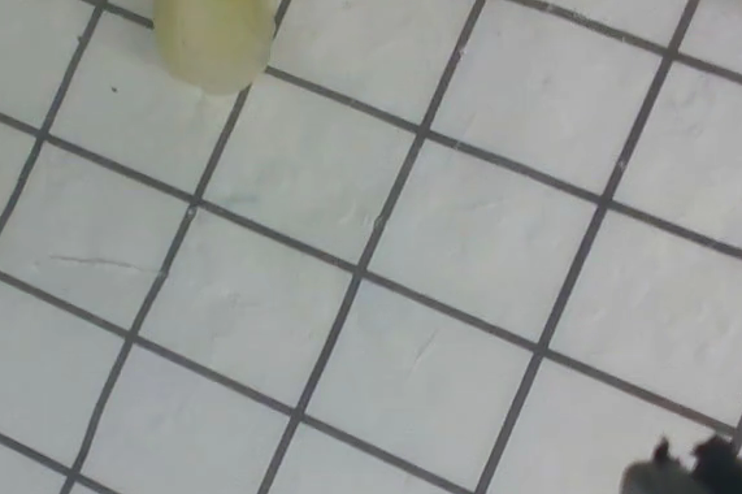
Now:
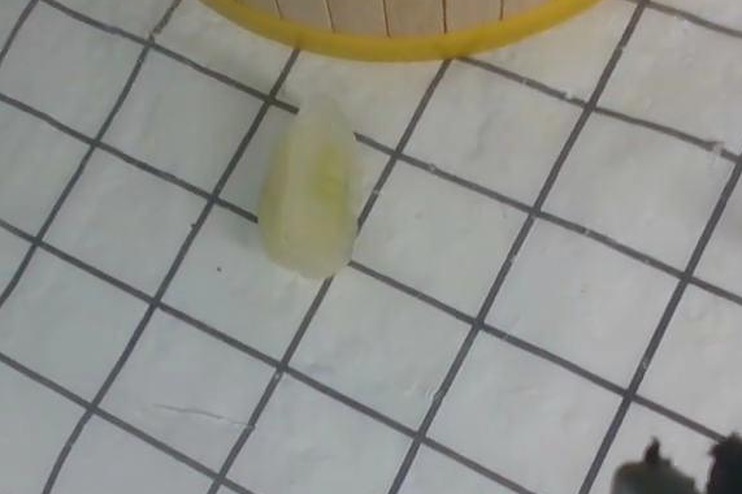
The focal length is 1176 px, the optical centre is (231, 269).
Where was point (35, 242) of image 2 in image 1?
out of view
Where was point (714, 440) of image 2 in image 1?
[706, 248]
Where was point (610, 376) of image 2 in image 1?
[580, 181]
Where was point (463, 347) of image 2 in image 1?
[406, 161]
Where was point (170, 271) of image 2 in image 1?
[57, 96]
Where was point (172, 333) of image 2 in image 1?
[64, 171]
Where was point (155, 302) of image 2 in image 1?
[42, 135]
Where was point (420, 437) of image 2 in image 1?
[360, 271]
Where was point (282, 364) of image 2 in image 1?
[196, 198]
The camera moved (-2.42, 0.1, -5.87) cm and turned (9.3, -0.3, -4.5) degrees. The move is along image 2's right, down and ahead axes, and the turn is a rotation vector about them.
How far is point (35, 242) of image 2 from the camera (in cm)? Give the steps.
Same point in image 1: out of view, so can't triangulate
Depth ~ 40.1 cm
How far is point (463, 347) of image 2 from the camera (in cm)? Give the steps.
Same point in image 1: (406, 161)
Lens distortion: small
Corrected for the turn = (406, 161) rotated by (-9.3, 0.3, 4.5) degrees = (413, 366)
Shift in x = 413 - 463 = -50 px
Pixels from centre = 413 - 231 = 182 px
Depth = (focal length * move right - pixels from centre * move ahead) / shift = (1176 * (-2.42) - 182 * (-5.87)) / (-50) = (-2845.92 - (-1068.34)) / (-50) = -1777.58 / (-50) = 35.6 cm
